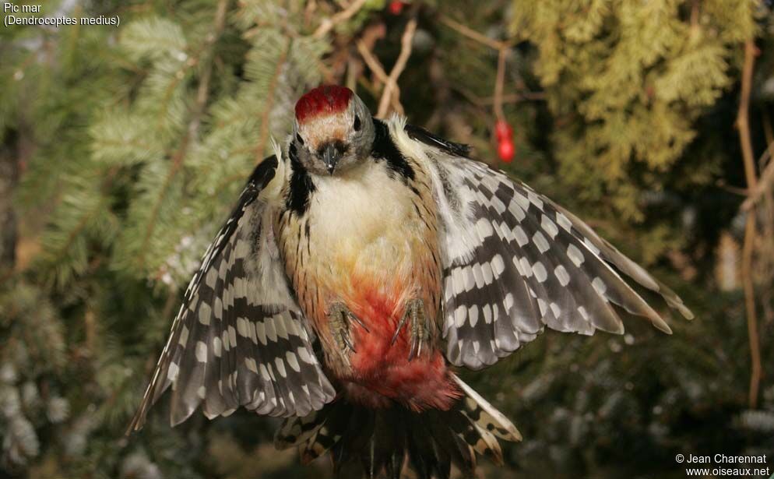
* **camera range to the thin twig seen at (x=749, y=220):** 541 mm.
